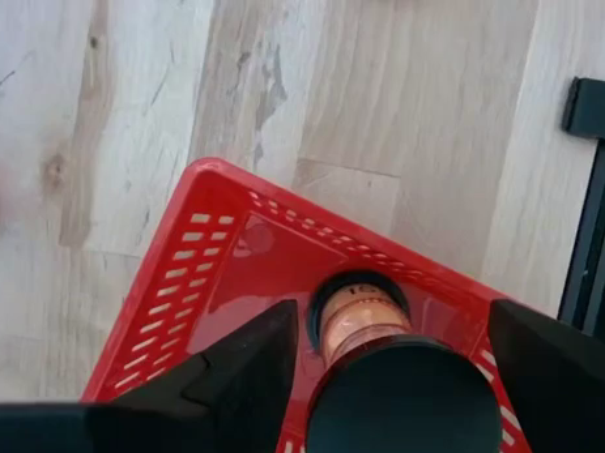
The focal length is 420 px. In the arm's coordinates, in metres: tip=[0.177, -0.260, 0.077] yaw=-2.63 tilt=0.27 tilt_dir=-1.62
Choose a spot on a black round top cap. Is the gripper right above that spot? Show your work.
Black round top cap: at (403, 407)
Where the gripper would land: (391, 313)
Error right in the picture ≈ -0.006 m, ignoring height (the point only appears right of the landing spot because of the viewpoint)
Error up in the picture ≈ -0.008 m
Picture right, in the arm's axes = (cos(yaw), sin(yaw)) = (cos(-2.63), sin(-2.63)) = (-0.872, -0.490)
Picture up, in the arm's axes = (-sin(yaw), cos(yaw)) = (0.490, -0.872)
Move = error right × picture right + error up × picture up = -0.006 × (-0.872, -0.490) + (-0.008) × (0.490, -0.872) = (0.001, 0.010) m
New position = tip + move = (0.177, -0.260) + (0.001, 0.010) = (0.178, -0.250) m
Distance to move = √(0.001² + 0.010²) = 0.010 m
Lined up (within 0.02 m)? 0.010 < 0.02, so yes
